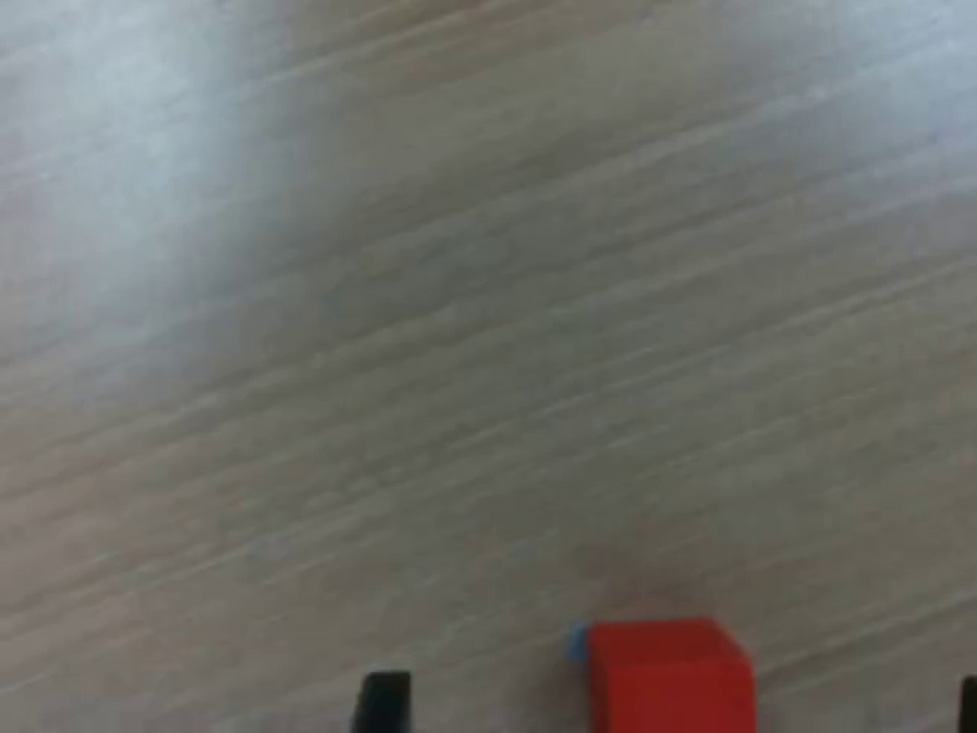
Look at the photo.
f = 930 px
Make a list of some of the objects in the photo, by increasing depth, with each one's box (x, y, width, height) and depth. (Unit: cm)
1. red cube: [588, 618, 169, 115], 15.9 cm
2. small blue object: [568, 623, 21, 41], 18.4 cm

